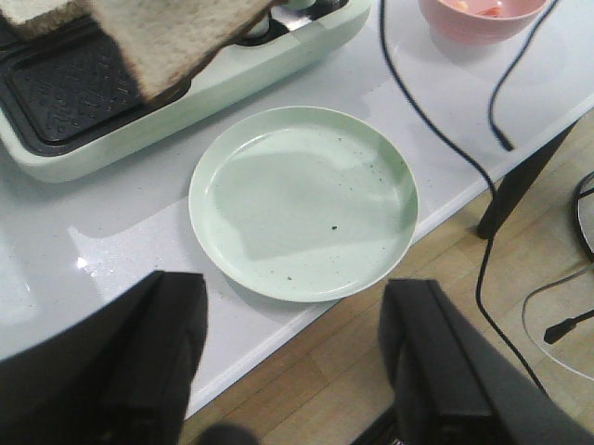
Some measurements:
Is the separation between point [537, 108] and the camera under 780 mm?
Yes
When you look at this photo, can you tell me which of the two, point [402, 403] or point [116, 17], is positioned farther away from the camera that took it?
Point [116, 17] is more distant.
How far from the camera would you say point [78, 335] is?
Its depth is about 81 mm.
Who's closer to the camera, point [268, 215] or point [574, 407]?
Point [268, 215] is nearer the lens.
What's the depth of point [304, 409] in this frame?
I'd estimate 1015 mm.
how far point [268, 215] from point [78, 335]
roughly 292 mm
